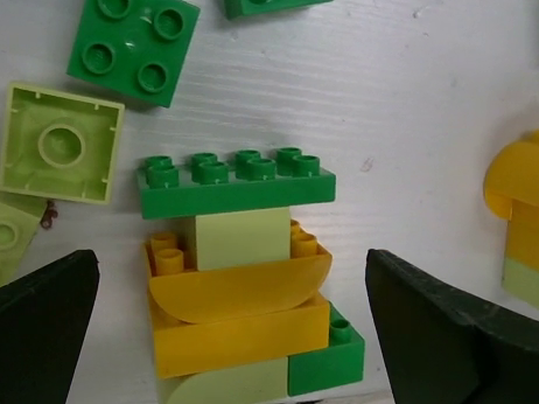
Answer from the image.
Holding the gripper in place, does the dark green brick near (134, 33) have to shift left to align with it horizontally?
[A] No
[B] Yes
[A]

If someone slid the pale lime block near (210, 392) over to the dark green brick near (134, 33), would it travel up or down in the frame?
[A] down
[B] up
[B]

